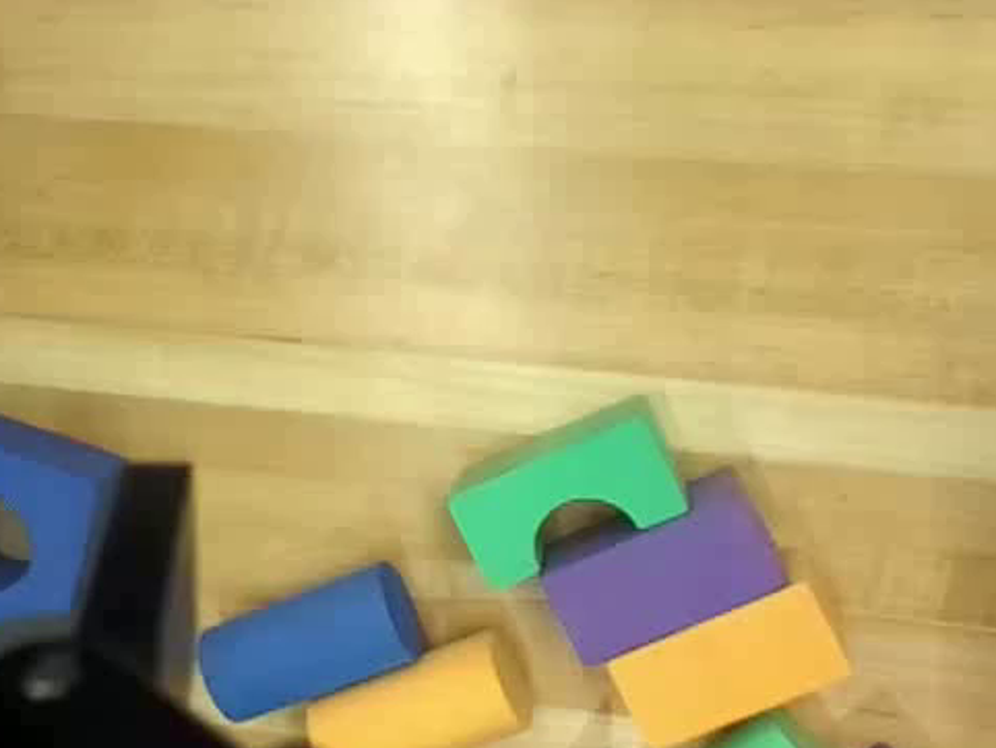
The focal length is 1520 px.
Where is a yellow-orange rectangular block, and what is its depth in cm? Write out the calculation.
Position in the image: (753, 658)
Edges: (628, 711), (828, 628)
Apparent span = √((828 - 628)² + (711 - 628)²) = 217 px
Real span ≈ 7.4 cm
Distance = focal length · real span / apparent span = 1520 · 7.4 / 217 = 51.8 cm
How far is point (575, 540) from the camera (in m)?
0.548
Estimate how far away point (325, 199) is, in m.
0.560
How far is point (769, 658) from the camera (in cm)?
51.9
